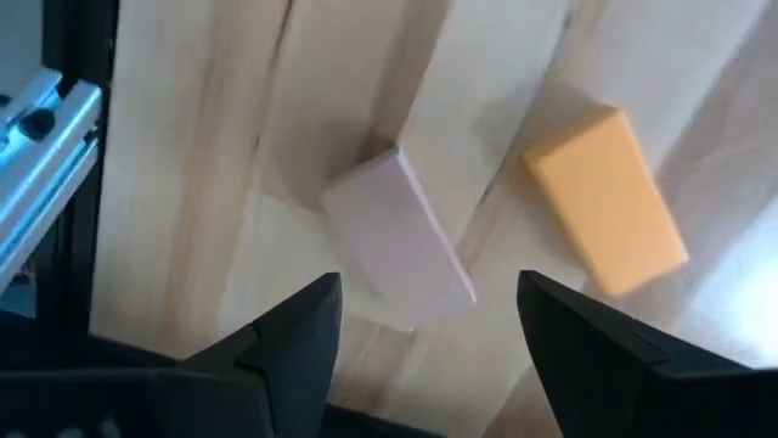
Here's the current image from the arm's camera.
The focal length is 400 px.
How far off is the pale wooden block at x=399, y=239 from the hand's fingertips?
roughly 4.2 cm
With a tolerance of 5 cm, is the gripper pointed at the orange block at x=605, y=200?
no
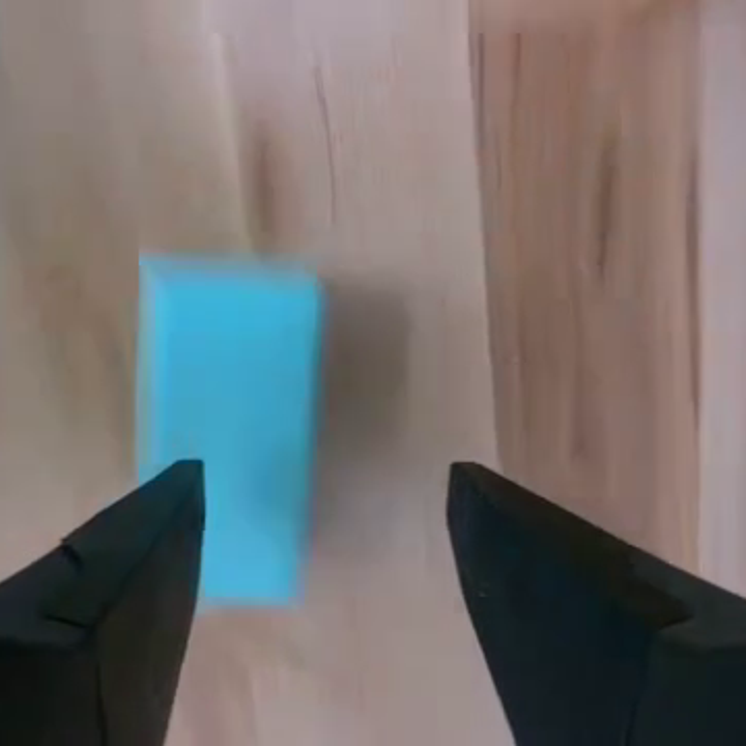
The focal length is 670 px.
How far off is the teal block at x=226, y=452 from the hand's fingertips?
roughly 2.1 cm
